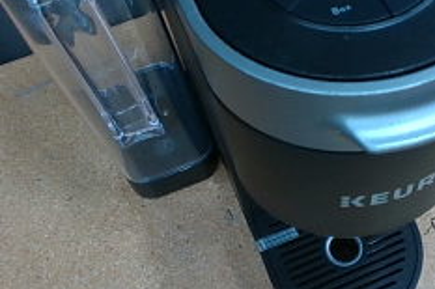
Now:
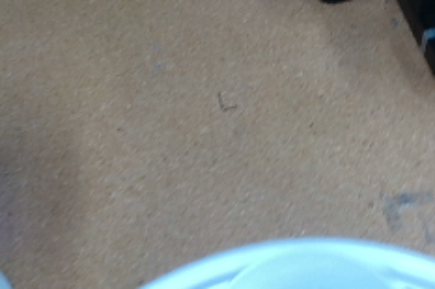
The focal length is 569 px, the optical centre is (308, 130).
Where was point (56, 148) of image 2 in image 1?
out of view
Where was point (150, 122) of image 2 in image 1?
out of view
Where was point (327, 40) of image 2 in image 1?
[147, 252]
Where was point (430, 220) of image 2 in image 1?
out of view
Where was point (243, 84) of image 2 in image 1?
out of view
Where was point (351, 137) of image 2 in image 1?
out of view
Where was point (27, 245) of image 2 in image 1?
out of view
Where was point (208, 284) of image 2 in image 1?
out of view
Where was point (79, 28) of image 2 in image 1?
out of view
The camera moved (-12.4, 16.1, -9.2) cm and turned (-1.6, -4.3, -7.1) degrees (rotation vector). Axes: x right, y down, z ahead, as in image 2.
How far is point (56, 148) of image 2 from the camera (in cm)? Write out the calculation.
Match in image 1: out of view, so can't triangulate
Depth ≈ 51.7 cm
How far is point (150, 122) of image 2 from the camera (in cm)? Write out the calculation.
Match in image 1: out of view, so can't triangulate
Depth ≈ 52.6 cm
